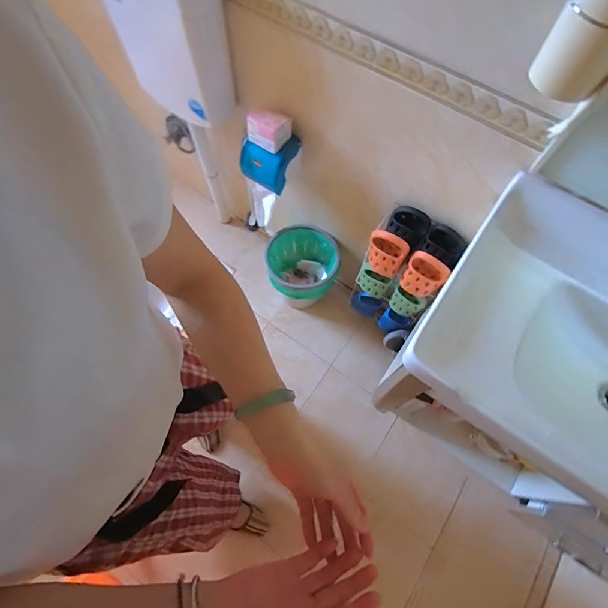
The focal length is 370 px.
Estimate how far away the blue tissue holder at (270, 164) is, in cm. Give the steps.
Edge pixels: (245, 136), (279, 196)
True size ≈ 20.2 cm
Apparent size = √((279 - 245)² + (196 - 136)²) = 69 px
Distance from the camera = focal length × true size / apparent size = 370 × 20.2 / 69 = 108.3 cm
